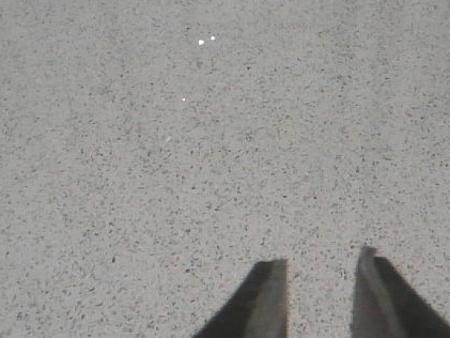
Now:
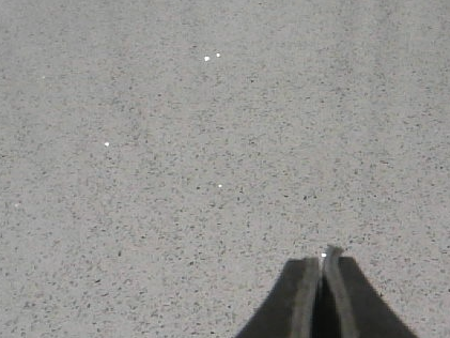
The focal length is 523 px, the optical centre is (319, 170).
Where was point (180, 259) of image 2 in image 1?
[175, 266]
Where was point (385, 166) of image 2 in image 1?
[388, 163]
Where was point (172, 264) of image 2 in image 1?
[168, 271]
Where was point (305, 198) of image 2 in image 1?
[304, 199]
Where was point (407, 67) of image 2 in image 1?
[412, 52]
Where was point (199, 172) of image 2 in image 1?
[194, 170]
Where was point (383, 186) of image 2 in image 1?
[385, 185]
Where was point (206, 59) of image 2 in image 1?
[200, 43]
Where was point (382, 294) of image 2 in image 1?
hidden
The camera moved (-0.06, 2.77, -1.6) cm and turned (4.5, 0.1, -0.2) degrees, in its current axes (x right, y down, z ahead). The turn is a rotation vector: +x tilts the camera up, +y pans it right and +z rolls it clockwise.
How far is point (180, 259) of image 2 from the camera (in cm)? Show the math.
Match in image 1: (175, 266)
Lens distortion: small
Without the rotation = (175, 266) rotated by (-4.5, -0.1, 0.2) degrees = (171, 309)
Shift in y = 309 - 259 = 50 px
Pixels from centre = 309 - 170 = 139 px
Depth = (focal length × move down - pixels from centre × move ahead) / shift = (523 × 2.77 - 139 × (-1.6)) / 50 = (1448.71 - (-222.4)) / 50 = 1671.11 / 50 = 33.4 cm
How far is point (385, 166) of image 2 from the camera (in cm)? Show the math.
Match in image 1: (388, 163)
Lens distortion: small
Without the rotation = (388, 163) rotated by (-4.5, -0.1, 0.2) degrees = (387, 204)
Shift in y = 204 - 166 = 38 px
Pixels from centre = 204 - 170 = 34 px
Depth = (focal length × move down - pixels from centre × move ahead) / shift = (523 × 2.77 - 34 × (-1.6)) / 38 = (1448.71 - (-54.4)) / 38 = 1503.11 / 38 = 39.6 cm
